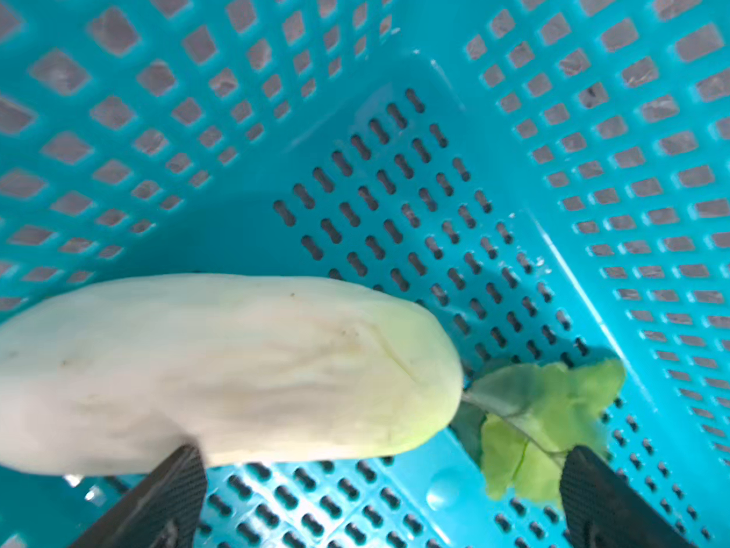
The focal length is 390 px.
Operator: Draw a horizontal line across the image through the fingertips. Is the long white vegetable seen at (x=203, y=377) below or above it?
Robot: above
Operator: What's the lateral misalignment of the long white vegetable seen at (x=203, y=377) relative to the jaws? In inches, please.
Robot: left: 1.7
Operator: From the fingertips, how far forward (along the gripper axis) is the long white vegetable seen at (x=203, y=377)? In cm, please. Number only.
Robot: 1.3
